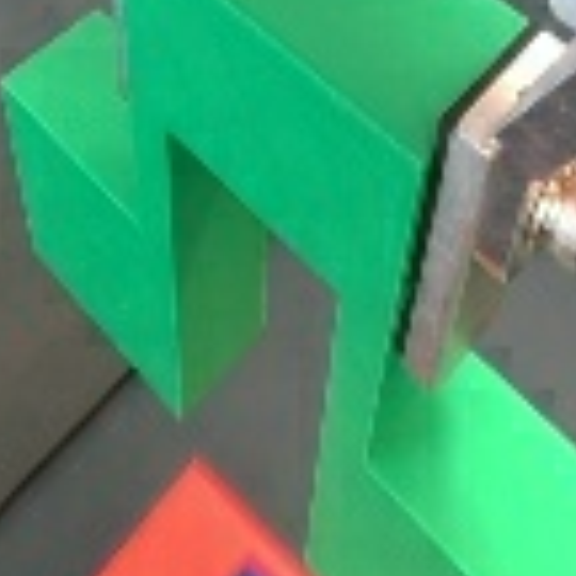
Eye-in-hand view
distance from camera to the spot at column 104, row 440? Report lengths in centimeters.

47.3 cm

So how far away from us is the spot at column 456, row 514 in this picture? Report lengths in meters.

0.158 m

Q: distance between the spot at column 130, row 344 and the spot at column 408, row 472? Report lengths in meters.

0.089 m

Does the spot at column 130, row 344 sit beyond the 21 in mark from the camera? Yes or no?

no

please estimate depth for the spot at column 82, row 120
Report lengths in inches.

8.1 in

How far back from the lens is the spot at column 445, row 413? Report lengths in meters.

0.169 m

